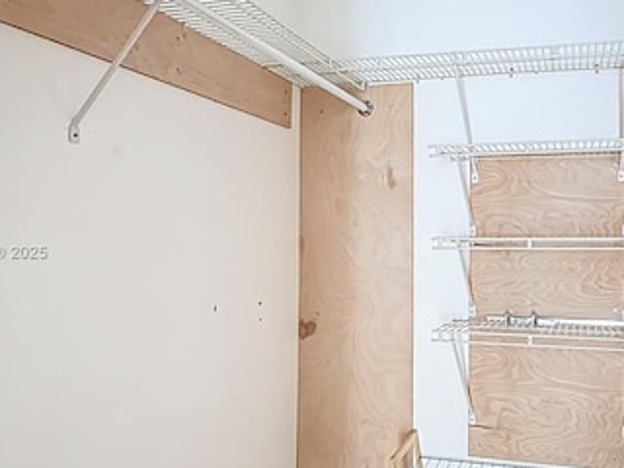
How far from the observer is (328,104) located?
8.71 ft

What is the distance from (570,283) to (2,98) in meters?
1.87

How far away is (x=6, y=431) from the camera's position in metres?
1.45

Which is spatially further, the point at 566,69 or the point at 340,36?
the point at 340,36

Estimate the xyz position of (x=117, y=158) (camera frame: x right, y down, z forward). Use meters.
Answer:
(-0.51, -0.20, 1.76)

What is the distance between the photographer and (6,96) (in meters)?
1.47

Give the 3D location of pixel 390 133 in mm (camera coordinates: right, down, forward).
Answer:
(348, -425, 2524)

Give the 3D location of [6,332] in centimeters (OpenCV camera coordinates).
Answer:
(-66, 22, 146)

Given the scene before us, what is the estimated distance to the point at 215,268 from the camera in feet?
7.08

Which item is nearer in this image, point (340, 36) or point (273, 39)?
point (273, 39)

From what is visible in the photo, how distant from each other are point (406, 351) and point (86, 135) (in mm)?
1474

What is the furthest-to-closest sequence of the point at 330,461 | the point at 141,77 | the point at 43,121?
the point at 330,461
the point at 141,77
the point at 43,121

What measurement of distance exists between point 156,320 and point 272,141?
0.92 m

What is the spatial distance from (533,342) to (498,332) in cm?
14

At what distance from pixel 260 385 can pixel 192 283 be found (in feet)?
1.98

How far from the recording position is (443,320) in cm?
242

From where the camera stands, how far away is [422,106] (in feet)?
8.11

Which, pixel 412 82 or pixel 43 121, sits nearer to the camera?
pixel 43 121

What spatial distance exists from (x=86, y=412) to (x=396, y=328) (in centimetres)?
126

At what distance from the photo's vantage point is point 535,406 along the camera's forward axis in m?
2.22

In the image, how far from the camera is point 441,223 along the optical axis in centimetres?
243

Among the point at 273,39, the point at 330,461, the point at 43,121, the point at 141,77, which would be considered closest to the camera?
the point at 43,121

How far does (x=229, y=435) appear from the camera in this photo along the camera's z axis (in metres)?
2.22
